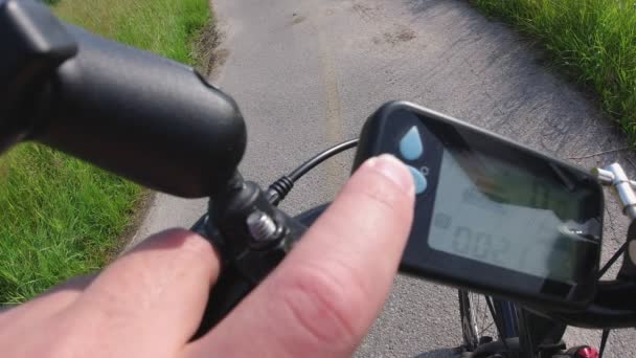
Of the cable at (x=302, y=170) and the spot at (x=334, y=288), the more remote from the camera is the cable at (x=302, y=170).
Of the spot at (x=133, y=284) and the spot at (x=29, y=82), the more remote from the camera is the spot at (x=133, y=284).
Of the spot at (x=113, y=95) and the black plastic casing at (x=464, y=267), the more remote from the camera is the black plastic casing at (x=464, y=267).
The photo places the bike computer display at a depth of 284 millimeters.
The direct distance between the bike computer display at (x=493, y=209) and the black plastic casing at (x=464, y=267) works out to 28 millimeters.
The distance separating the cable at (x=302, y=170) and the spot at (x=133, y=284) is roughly 135 millimeters.
